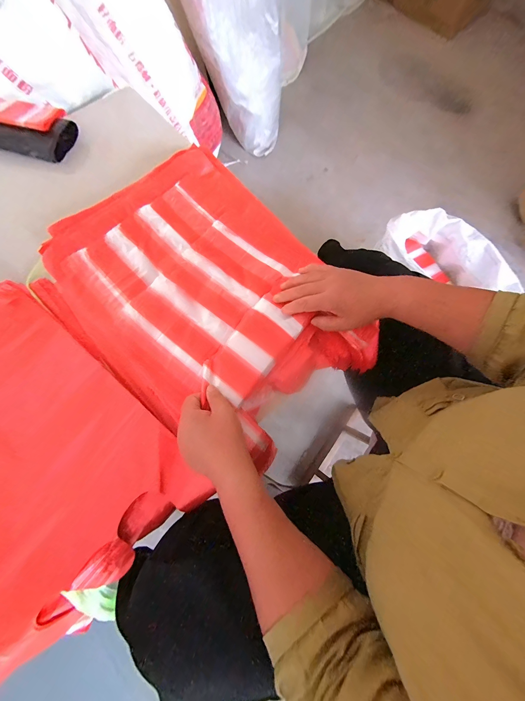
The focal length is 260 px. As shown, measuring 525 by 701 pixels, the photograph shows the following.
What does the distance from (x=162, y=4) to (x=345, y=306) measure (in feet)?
3.029

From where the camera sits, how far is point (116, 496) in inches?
14.76

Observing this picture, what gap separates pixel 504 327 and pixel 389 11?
1.813 metres

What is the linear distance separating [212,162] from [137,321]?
1.162 feet

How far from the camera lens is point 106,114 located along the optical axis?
22.69 inches

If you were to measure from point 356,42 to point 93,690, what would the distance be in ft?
7.852

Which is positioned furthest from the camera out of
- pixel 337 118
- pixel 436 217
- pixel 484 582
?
pixel 337 118

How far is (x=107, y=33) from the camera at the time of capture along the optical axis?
2.059 ft

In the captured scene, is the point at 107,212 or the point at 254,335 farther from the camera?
the point at 107,212

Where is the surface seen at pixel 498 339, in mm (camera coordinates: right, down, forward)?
(292, -14, 322)

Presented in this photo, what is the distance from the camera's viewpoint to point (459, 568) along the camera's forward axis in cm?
20.1

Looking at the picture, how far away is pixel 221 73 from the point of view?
868 millimetres

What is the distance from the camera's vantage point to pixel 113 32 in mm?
627

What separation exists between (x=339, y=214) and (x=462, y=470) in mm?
940

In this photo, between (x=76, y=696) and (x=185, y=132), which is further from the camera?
(x=185, y=132)

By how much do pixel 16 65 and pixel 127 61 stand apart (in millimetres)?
273

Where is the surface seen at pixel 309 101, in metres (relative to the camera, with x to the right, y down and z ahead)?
(0.208, -1.100, 1.148)

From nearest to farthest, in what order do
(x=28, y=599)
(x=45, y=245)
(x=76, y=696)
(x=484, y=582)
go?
1. (x=484, y=582)
2. (x=28, y=599)
3. (x=45, y=245)
4. (x=76, y=696)

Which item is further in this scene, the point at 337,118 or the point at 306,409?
the point at 337,118

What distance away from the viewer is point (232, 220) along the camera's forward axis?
1.601 feet

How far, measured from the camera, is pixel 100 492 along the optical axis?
0.378 m

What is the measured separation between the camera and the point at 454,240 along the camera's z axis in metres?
0.709

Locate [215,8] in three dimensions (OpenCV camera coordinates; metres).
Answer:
(-0.132, -0.960, 0.729)
